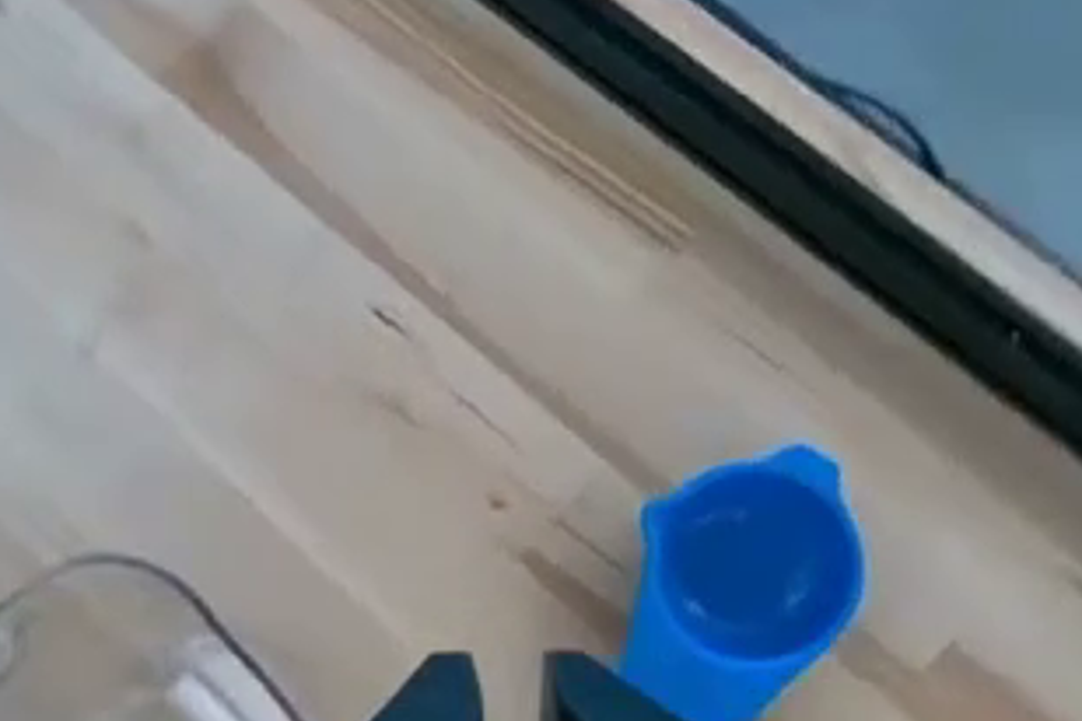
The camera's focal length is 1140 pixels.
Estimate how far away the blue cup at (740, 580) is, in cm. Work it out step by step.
Physical size ~ 6.4 cm
Edge pixels: (656, 499), (818, 655)
Size in pixels = sqrt((818 - 656)**2 + (655 - 499)**2) = 225 px
Distance = focal length * physical size / size in pixels = 1140 * 6.4 / 225 = 32.4 cm
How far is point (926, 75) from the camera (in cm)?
125.0
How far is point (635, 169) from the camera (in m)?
0.384
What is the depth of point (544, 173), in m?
0.388
